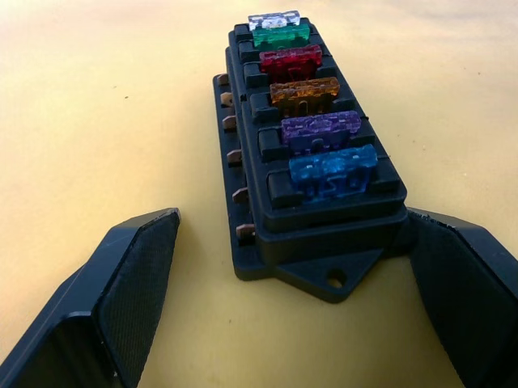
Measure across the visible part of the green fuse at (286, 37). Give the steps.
Actual span ≈ 2.2 cm
Edges: (253, 40), (309, 35)
Span in pixels = √((309 - 253)² + (40 - 35)²) = 56 px
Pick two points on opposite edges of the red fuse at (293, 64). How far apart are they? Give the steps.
Actual span ≈ 2.3 cm
Edges: (260, 69), (321, 60)
Span in pixels = √((321 - 260)² + (69 - 60)²) = 62 px
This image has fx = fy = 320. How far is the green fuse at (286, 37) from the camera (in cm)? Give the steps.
Distance = focal length · actual span / span in pixels = 320 · 2.2 / 56 = 12.6 cm
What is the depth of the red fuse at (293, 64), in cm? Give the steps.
Distance = focal length · actual span / span in pixels = 320 · 2.3 / 62 = 11.9 cm
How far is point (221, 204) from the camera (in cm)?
11.4
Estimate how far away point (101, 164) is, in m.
0.13
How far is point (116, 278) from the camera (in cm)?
6.1
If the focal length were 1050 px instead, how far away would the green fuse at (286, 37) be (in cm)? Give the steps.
Distance = focal length · actual span / span in pixels = 1050 · 2.2 / 56 = 41.2 cm
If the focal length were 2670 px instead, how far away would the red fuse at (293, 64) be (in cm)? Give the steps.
Distance = focal length · actual span / span in pixels = 2670 · 2.3 / 62 = 99.0 cm
